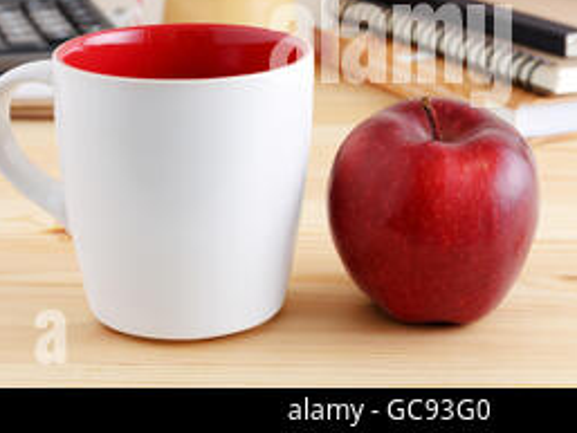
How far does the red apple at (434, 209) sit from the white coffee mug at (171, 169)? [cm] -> 9.1 centimeters
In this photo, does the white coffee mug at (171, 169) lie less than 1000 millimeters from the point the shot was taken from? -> yep
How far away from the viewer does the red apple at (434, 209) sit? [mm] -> 635 millimeters
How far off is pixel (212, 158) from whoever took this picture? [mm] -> 626 millimeters
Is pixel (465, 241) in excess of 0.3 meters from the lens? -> yep
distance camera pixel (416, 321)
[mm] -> 654 millimeters
